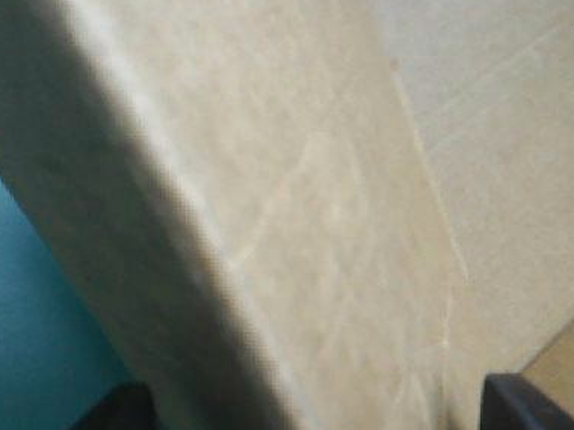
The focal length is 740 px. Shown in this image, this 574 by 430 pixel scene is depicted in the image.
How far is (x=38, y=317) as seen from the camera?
0.287m

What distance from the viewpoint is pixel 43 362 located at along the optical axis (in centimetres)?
28.5

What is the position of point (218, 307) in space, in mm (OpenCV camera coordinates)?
(-8, 10, 84)

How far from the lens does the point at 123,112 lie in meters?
0.078

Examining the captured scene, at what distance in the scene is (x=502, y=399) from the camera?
104 millimetres

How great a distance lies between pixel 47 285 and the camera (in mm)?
290

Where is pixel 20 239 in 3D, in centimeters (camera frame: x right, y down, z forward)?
(-10.2, 0.9, 29.0)

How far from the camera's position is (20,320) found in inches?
11.23

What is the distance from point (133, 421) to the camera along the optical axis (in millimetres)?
105

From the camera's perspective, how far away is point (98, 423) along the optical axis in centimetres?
10.1

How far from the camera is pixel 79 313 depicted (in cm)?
29.2

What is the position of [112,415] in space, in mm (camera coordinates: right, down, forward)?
(-24, 28, 102)
